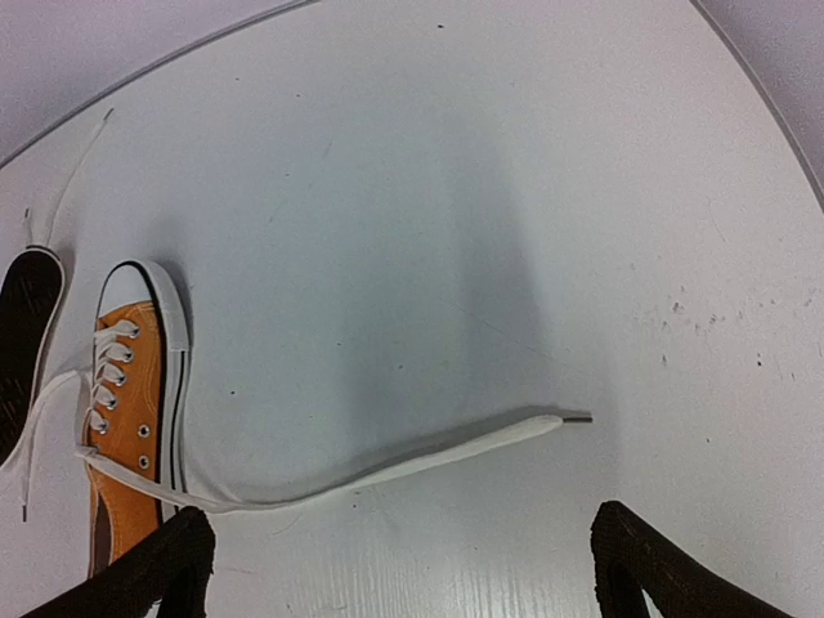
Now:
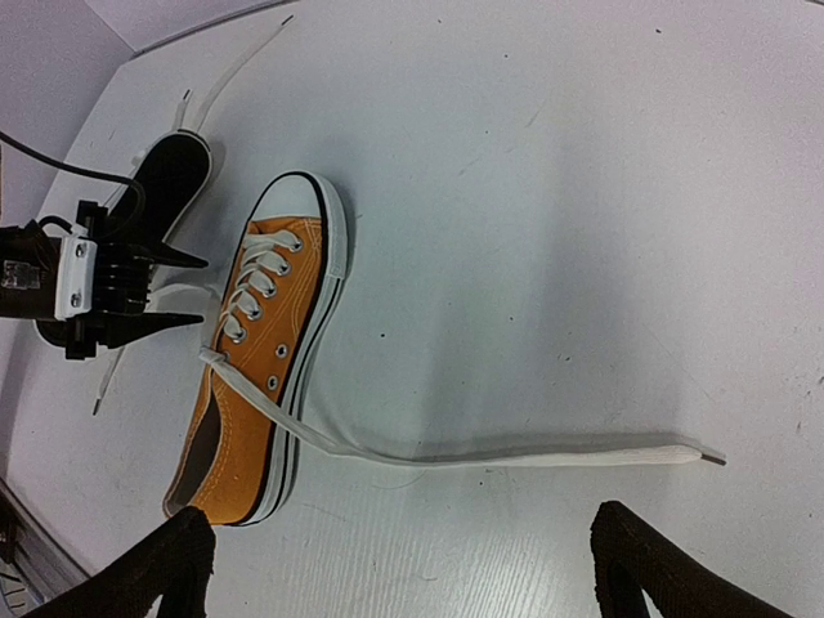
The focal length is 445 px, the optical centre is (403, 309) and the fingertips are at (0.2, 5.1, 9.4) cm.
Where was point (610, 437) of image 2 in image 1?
[463, 429]
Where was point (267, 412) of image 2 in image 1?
[146, 490]
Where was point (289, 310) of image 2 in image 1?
[141, 392]
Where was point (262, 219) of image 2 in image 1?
[105, 314]
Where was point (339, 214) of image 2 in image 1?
[169, 291]
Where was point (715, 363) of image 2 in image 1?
[551, 327]
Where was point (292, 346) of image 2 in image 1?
[154, 424]
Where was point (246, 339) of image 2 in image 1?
[110, 428]
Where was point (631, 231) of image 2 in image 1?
[436, 227]
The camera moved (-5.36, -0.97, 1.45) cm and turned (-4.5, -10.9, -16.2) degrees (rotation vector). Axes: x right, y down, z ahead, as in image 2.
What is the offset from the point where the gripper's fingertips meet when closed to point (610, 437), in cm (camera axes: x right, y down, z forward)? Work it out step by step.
In image 1: (463, 429)
Lens distortion: too large to triangulate
Depth by eye ≈ 22.0 cm
Right of the camera ≈ 11.4 cm
Down from the camera ≈ 7.0 cm
From the fingertips = (right, down, depth) − fingertips = (11.4, 7.0, 22.0) − (0.2, 5.1, 9.4) = (11.2, 1.9, 12.6) cm
Would closing now pinch that exact spot? no
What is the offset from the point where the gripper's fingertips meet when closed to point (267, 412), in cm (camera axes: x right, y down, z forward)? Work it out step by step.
In image 1: (146, 490)
Lens distortion: too large to triangulate
Depth by eye ≈ 23.8 cm
Right of the camera ≈ -7.7 cm
Down from the camera ≈ 5.8 cm
From the fingertips = (right, down, depth) − fingertips = (-7.7, 5.8, 23.8) − (0.2, 5.1, 9.4) = (-7.9, 0.7, 14.4) cm
Would closing now pinch that exact spot? no
